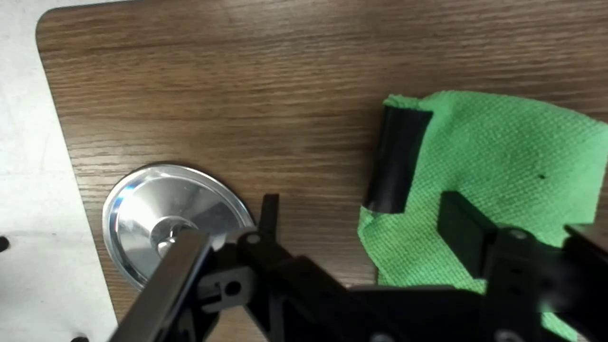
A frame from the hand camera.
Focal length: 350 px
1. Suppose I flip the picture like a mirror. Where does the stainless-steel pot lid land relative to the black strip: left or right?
Right.
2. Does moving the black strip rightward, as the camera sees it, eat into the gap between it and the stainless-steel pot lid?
No.
